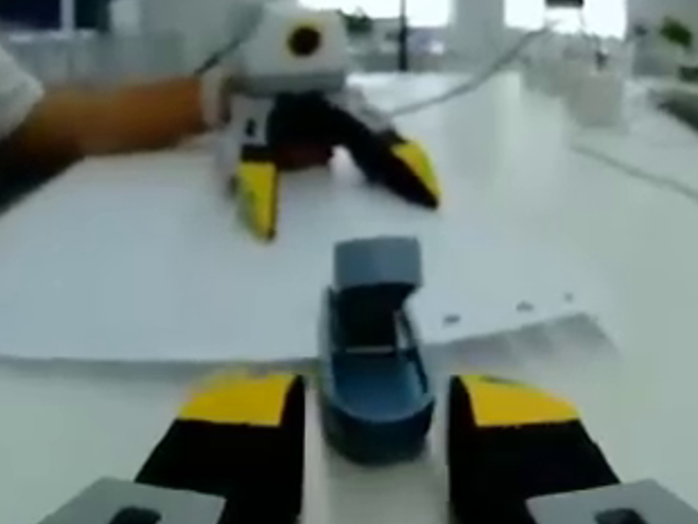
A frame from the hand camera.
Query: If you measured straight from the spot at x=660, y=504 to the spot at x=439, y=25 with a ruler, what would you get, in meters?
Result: That's roughly 4.675 meters.
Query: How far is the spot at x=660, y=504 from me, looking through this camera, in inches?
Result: The camera is 2.2 inches from the spot at x=660, y=504.
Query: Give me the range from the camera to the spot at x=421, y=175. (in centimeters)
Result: 28.1 centimeters, roughly.
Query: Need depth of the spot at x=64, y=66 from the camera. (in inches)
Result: Depth: 74.3 inches.
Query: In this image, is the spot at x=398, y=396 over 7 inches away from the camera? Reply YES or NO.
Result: NO
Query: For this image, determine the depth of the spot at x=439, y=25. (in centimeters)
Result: About 407.7 centimeters.
